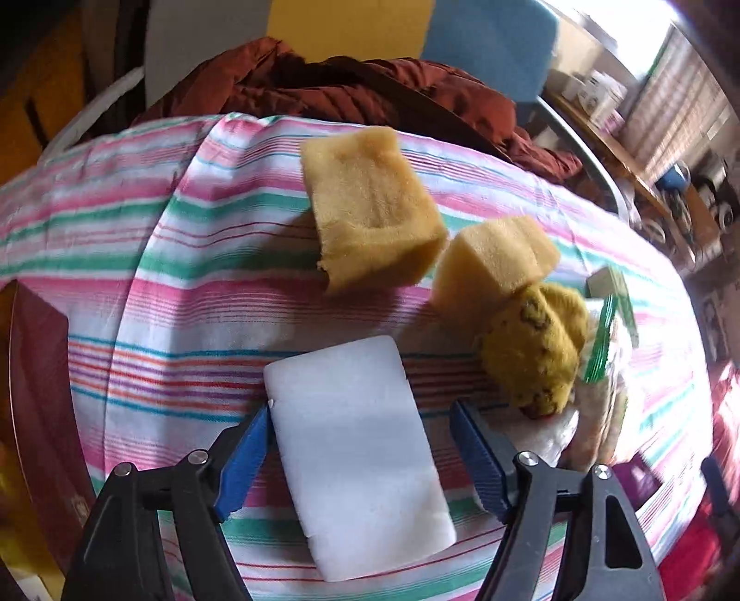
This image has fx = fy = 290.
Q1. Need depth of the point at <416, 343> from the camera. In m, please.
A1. 0.15 m.

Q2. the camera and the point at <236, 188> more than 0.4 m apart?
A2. No.

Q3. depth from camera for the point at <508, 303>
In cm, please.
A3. 11 cm.

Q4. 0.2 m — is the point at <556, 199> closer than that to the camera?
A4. No.

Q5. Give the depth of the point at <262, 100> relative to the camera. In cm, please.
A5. 25 cm.

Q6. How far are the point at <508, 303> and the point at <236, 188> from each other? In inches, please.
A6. 7 in.

